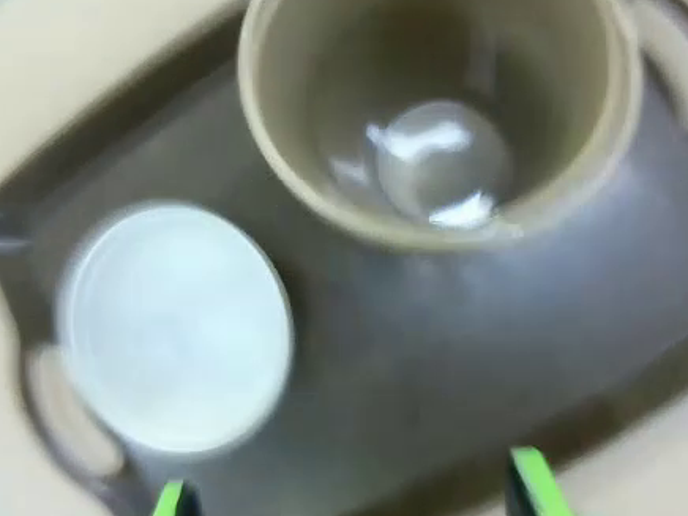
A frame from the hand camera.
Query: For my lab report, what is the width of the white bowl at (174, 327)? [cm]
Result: about 13.0 centimeters
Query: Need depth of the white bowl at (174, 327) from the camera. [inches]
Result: about 11.3 inches
